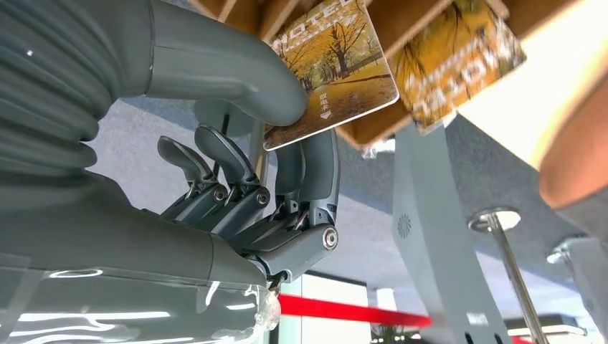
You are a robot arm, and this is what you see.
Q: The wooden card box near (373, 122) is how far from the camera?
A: 18.0 cm.
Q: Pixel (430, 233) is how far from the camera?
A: 102.4 cm.
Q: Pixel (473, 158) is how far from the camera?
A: 158.0 cm.
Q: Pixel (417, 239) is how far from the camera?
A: 104.6 cm.
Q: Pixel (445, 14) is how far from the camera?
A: 14.7 cm.
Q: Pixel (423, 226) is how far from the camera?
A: 103.3 cm.
